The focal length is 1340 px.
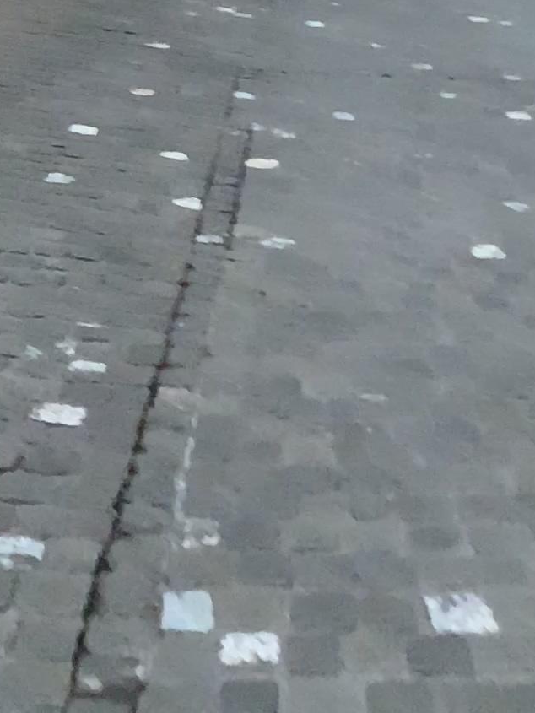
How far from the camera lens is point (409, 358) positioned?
122 inches

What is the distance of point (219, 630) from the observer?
6.92 feet

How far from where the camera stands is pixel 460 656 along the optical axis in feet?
6.72

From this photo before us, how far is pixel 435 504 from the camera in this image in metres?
2.47

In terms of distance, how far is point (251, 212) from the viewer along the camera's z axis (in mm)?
4029

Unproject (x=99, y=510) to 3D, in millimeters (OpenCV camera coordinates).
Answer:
(-297, 271, 2424)

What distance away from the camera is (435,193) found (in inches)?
169

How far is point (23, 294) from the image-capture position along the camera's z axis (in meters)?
3.30

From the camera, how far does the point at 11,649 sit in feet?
6.67

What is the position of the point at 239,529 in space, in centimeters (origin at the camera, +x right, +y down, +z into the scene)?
(-5, 30, 239)

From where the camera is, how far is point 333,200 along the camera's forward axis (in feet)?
13.7
